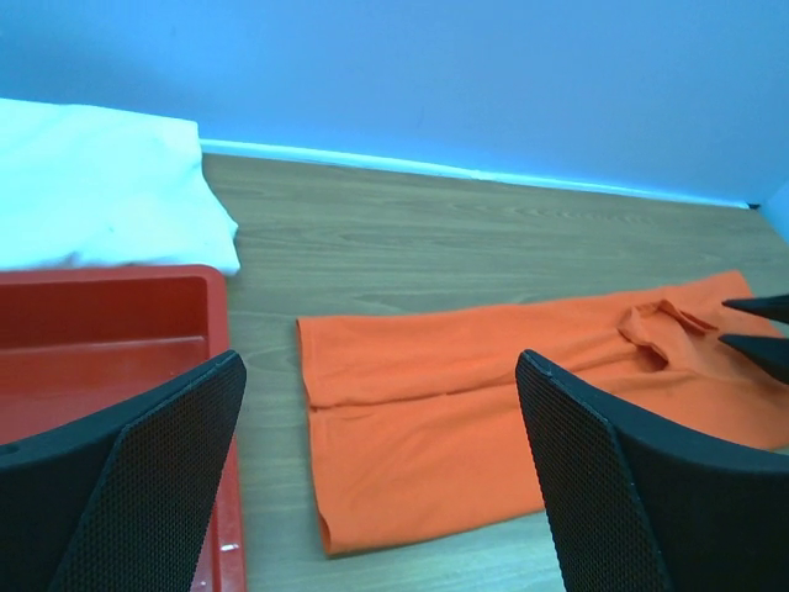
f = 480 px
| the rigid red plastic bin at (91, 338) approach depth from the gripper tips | 14.8 cm. |
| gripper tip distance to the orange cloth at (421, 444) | 27.9 cm. |
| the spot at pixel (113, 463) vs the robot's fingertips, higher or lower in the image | Lower. |
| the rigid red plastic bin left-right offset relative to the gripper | 24.6 cm to the left. |
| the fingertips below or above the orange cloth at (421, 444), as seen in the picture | Above. |
